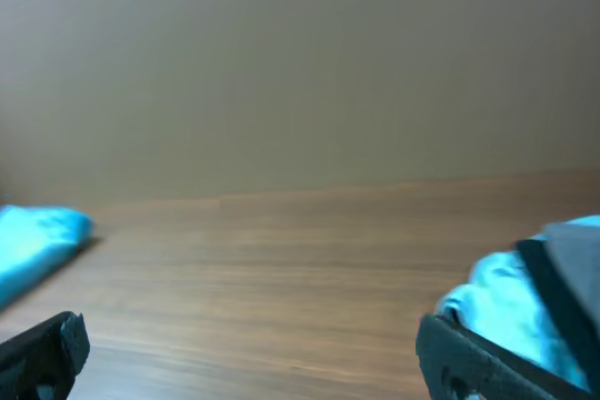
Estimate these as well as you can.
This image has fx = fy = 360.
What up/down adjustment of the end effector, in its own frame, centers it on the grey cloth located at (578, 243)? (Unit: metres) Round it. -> 0.10 m down
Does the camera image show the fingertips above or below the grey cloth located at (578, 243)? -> below
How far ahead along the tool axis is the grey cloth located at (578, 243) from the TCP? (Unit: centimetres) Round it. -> 21 cm
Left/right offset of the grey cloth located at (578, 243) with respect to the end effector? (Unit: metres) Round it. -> 0.30 m right
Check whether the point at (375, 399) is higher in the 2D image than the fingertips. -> no
